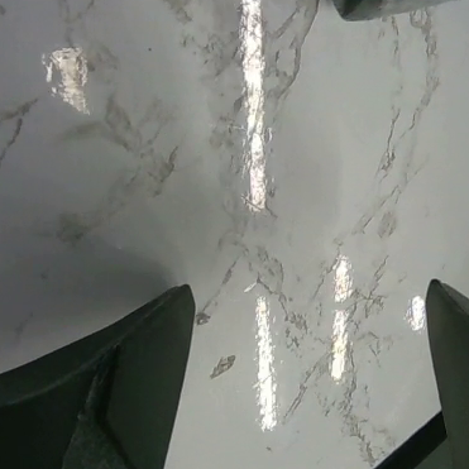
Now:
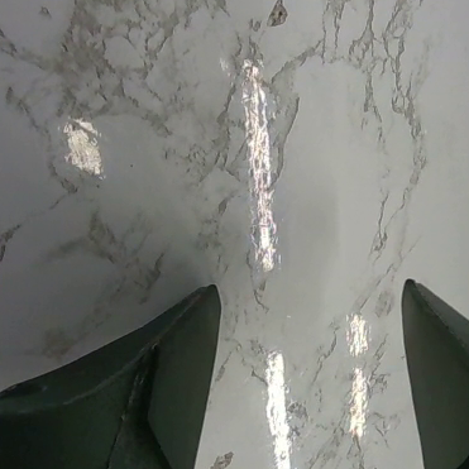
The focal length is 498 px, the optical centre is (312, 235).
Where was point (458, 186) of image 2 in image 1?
[467, 113]
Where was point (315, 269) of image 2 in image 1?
[323, 182]
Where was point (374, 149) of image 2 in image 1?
[389, 63]
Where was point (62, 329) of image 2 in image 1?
[76, 213]
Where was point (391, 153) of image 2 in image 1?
[405, 69]
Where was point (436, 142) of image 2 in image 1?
[450, 63]
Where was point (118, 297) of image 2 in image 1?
[132, 187]
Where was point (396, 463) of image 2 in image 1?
[385, 383]
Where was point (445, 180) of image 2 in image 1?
[455, 105]
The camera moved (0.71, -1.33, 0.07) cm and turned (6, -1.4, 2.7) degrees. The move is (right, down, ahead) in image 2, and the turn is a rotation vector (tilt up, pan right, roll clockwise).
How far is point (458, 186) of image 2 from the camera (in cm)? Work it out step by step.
Match in image 1: (467, 113)
Lens distortion: small
With the camera's turn undone = (467, 113) rotated by (-6, 1.4, -2.7) degrees = (472, 159)
Disparity in y = 159 - 186 = -27 px
Pixels from centre = 159 - 235 = -76 px
Depth = (focal length * move down - pixels from centre * move ahead) / disparity = (498 * (-1.33) - (-76) * 0.07) / (-27) = (-662.34 - (-5.32)) / (-27) = -657.02 / (-27) = 24.3 cm
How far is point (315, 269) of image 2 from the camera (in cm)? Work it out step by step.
Match in image 1: (323, 182)
Lens distortion: small
With the camera's turn undone = (323, 182) rotated by (-6, 1.4, -2.7) degrees = (334, 234)
Disparity in y = 234 - 269 = -35 px
Pixels from centre = 234 - 235 = -1 px
Depth = (focal length * move down - pixels from centre * move ahead) / disparity = (498 * (-1.33) - (-1) * 0.07) / (-35) = (-662.34 - (-0.07)) / (-35) = -662.27 / (-35) = 18.9 cm
